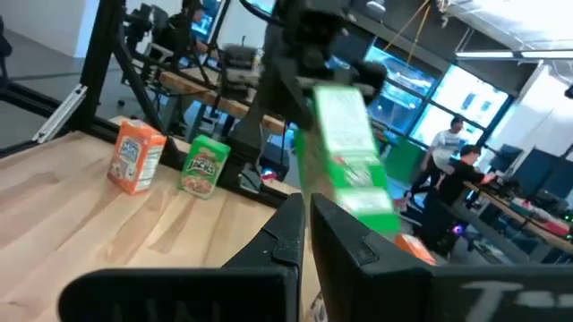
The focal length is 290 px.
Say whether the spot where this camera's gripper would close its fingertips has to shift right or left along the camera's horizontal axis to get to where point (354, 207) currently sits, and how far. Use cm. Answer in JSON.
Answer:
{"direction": "right", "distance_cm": 3.6}

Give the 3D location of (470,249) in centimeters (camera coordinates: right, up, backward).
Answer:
(223.2, -108.2, -348.3)

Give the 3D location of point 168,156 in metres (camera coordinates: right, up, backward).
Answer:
(-0.283, 0.008, -0.707)

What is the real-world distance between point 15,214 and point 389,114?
467.8 centimetres

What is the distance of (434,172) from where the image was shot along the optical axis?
3.83 m

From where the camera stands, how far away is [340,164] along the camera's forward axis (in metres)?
0.20

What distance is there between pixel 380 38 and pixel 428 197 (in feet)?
7.85

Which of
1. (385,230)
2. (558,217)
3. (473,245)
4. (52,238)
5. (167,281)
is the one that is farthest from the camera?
(473,245)

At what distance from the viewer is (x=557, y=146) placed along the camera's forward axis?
3687 millimetres

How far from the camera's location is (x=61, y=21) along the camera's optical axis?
11.837 ft

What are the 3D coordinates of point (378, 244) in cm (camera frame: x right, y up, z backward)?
(2.2, -2.0, -6.8)

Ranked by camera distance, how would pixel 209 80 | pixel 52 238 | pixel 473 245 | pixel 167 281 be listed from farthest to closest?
pixel 473 245, pixel 209 80, pixel 52 238, pixel 167 281

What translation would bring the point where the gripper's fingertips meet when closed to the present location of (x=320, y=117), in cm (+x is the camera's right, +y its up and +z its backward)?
(1.6, 5.1, -11.4)

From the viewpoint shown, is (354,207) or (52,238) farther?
(52,238)

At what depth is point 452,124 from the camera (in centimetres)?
435.3

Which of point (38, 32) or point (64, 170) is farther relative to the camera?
point (38, 32)

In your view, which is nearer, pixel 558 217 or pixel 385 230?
pixel 385 230

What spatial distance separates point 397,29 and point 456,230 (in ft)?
9.52

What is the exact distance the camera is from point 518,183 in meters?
3.22

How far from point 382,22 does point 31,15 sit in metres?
4.60

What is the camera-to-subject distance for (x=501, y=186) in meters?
3.14

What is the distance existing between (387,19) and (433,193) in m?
2.56

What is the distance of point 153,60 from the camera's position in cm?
176.7

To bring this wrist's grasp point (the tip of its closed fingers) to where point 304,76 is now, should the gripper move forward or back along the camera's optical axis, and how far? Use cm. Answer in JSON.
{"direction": "forward", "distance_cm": 20.6}

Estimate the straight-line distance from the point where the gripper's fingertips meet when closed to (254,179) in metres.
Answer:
0.67

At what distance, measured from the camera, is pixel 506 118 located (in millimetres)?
4280

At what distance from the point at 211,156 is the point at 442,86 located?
186.31 inches
